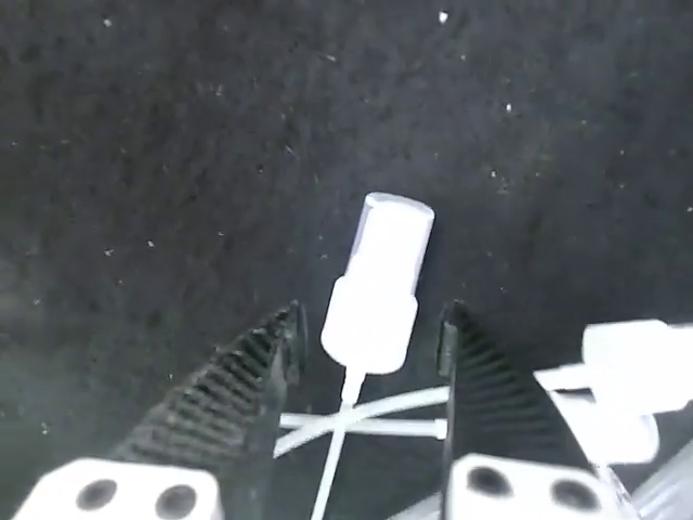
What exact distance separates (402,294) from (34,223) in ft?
0.360

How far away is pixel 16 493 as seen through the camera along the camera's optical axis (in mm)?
186

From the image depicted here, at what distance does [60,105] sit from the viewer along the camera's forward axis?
13.2 cm

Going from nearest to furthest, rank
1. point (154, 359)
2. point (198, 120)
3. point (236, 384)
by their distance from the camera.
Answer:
point (236, 384), point (198, 120), point (154, 359)

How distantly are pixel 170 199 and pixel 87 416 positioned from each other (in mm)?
87

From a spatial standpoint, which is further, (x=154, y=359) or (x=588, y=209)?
(x=154, y=359)

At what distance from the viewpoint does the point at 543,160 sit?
12.6 cm

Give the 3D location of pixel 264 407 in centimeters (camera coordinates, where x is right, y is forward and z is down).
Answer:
(-1.5, 10.1, 3.1)

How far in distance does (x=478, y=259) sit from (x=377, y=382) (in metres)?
0.051

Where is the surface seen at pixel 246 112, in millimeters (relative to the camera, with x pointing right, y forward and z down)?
(-24, 127, -37)

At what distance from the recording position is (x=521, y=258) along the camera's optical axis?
13.7 centimetres

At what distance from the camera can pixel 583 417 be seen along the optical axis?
0.139 m

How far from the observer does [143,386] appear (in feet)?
0.537

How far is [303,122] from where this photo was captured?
0.418 ft

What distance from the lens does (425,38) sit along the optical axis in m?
0.118

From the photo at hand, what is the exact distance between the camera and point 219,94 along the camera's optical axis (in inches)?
4.97

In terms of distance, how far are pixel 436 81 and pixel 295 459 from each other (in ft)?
0.419

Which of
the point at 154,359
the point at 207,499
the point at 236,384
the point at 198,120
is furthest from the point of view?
the point at 154,359

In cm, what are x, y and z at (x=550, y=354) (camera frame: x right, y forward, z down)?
(6.3, 14.6, 3.0)

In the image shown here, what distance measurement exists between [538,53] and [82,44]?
4.44 inches

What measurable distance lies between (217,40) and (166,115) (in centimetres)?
2.4
